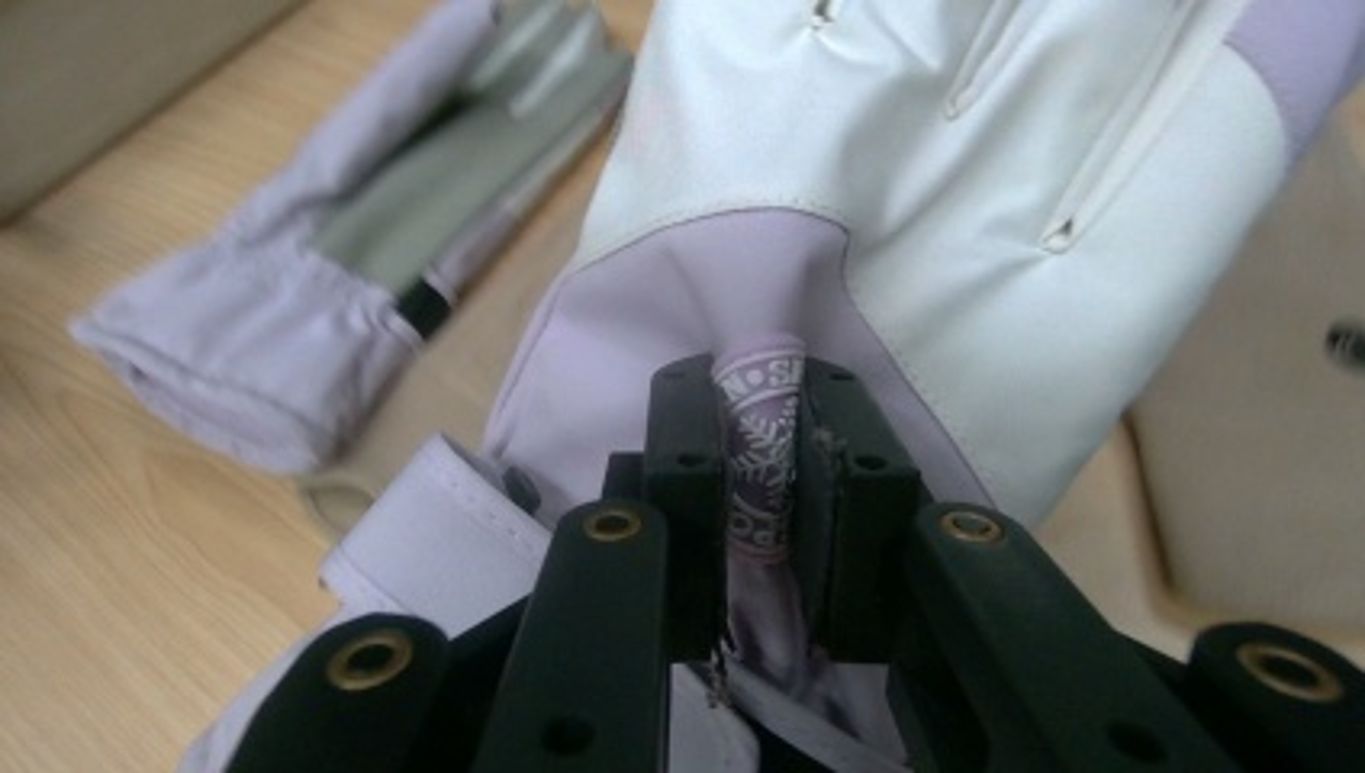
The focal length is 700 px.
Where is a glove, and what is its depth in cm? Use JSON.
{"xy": [262, 333], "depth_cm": 22.1}
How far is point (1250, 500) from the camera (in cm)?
17.7
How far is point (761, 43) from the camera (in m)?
0.120
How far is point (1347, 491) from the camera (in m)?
0.175
